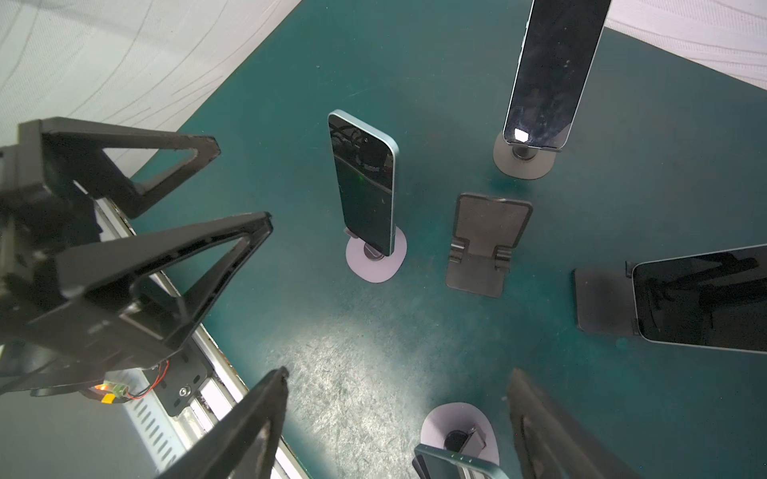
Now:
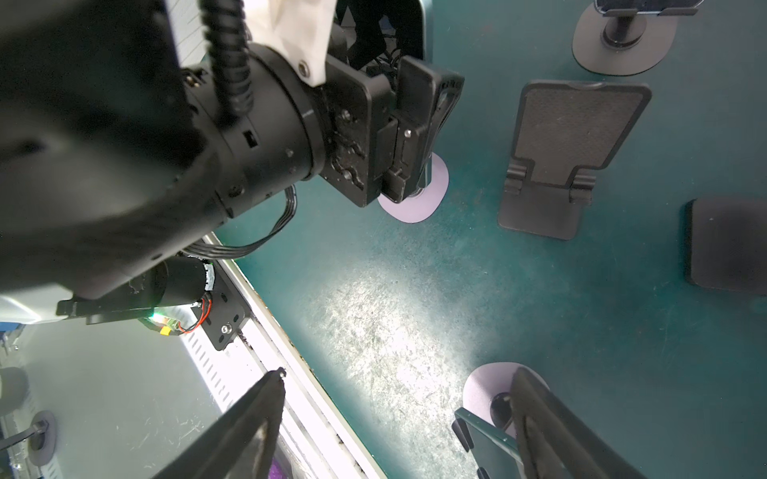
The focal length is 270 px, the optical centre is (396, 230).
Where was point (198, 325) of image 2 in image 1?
[150, 389]
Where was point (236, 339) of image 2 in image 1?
[194, 402]
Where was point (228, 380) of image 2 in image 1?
[179, 448]
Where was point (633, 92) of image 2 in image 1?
[523, 205]
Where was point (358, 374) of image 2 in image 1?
[324, 427]
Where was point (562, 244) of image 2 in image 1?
[493, 301]
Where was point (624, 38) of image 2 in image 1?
[525, 155]
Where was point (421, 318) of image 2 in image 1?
[384, 368]
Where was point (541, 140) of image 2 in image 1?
[472, 227]
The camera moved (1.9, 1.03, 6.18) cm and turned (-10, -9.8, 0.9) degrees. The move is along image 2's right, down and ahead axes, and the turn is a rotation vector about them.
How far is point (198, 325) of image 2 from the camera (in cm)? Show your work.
In image 1: (150, 389)
Lens distortion: small, but non-square pixels can throw off triangulation
Depth ≈ 37.6 cm
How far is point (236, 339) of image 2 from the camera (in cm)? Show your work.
In image 1: (194, 402)
Lens distortion: small, but non-square pixels can throw off triangulation
Depth ≈ 36.5 cm
